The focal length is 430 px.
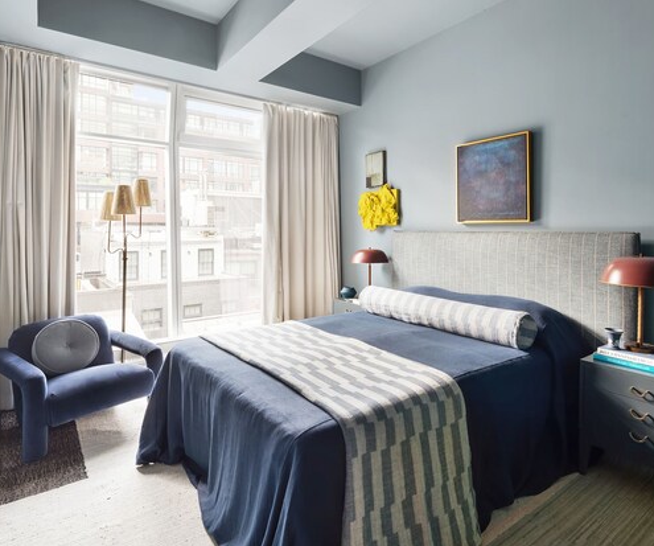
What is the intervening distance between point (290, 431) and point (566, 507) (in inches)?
56.6

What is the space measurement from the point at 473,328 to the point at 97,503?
7.03ft

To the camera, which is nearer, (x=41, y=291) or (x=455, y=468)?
(x=455, y=468)

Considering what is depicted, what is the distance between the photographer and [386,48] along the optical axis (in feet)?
12.3

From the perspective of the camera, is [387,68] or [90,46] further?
[387,68]

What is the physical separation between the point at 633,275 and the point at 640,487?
108cm

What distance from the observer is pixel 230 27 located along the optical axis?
127 inches

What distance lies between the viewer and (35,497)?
226 centimetres

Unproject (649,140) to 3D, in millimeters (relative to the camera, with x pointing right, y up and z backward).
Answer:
(1796, 735, -2254)

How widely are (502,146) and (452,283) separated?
108 cm

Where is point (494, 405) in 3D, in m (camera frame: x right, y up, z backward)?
(0.78, -0.61, -2.01)

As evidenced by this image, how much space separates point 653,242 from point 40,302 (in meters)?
4.05

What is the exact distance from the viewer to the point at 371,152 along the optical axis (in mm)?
4252

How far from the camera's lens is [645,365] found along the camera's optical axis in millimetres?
2010

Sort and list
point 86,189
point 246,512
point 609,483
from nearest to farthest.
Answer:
point 246,512
point 609,483
point 86,189

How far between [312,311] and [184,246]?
1.44 m

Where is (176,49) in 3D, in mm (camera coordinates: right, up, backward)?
(-1145, 1714, -3296)

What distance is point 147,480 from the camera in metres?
2.38

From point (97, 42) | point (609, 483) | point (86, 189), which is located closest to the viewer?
point (609, 483)

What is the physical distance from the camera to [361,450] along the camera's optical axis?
1551mm

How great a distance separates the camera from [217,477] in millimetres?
2032

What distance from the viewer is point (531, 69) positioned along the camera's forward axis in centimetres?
278

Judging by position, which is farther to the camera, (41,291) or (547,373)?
(41,291)
